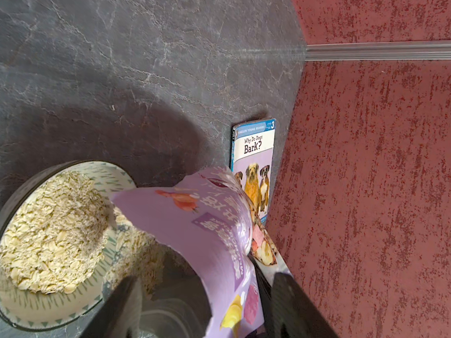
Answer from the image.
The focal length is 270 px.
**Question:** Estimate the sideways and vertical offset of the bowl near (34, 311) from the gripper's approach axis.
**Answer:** left 120 millimetres; down 101 millimetres

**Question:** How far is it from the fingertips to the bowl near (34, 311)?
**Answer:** approx 166 millimetres

